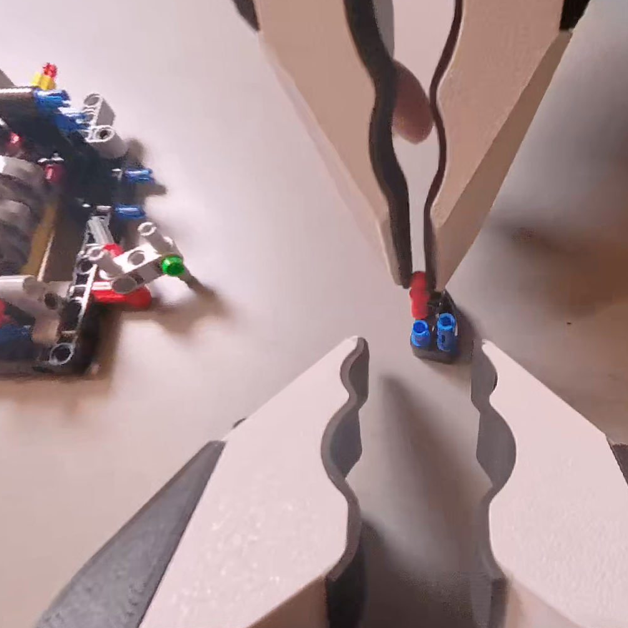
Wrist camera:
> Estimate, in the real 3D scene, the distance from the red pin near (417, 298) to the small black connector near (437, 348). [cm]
2.0 cm
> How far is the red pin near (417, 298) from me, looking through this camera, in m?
0.141 m
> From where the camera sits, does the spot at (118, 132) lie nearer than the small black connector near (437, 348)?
no
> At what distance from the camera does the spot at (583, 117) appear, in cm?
18.3 cm
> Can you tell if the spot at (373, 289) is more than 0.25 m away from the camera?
no
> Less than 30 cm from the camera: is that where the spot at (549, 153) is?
yes
